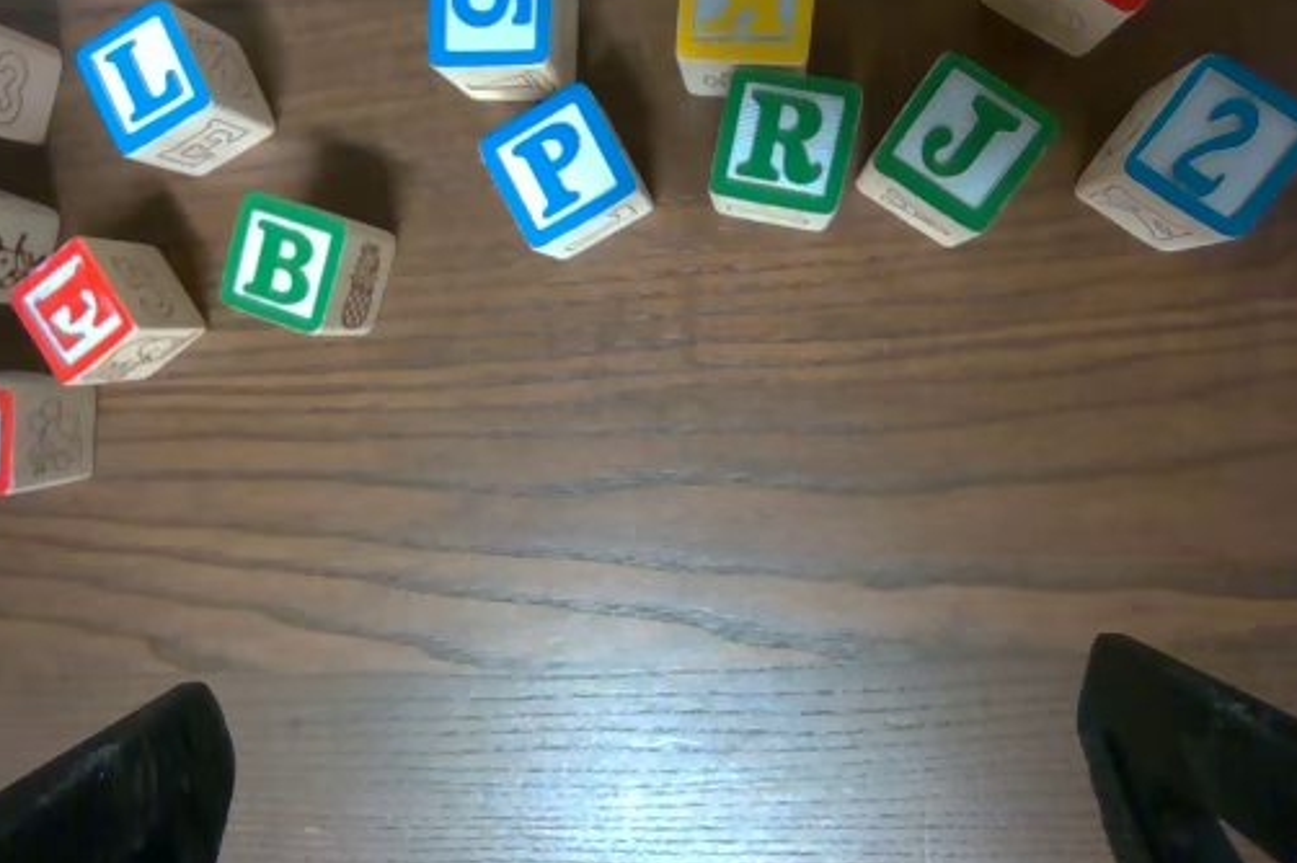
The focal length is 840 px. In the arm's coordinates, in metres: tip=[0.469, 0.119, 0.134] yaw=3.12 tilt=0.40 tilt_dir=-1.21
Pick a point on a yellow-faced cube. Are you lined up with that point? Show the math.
Yellow-faced cube: pixel (724, 19)
Spot straight below the gripper: (708, 525)
Gap right in the picture ≈ 0.005 m
Gap up in the picture ≈ 0.121 m
Picture right, in the arm's axes = (cos(yaw), sin(yaw)) = (cos(3.12), sin(3.12)) = (-1.000, 0.022)
Picture up, in the arm's axes = (-sin(yaw), cos(yaw)) = (-0.022, -1.000)
Move = gap right · picture right + gap up · picture up = 0.005 · (-1.000, 0.022) + 0.121 · (-0.022, -1.000) = (-0.008, -0.121) m
Goal = tip + move = (0.469, 0.119) + (-0.008, -0.121) = (0.461, -0.002) m
Length of the move = √((-0.008)² + (-0.121)²) = 0.121 m
Lined up (within 0.02 m)? 0.121 ≥ 0.02, so no
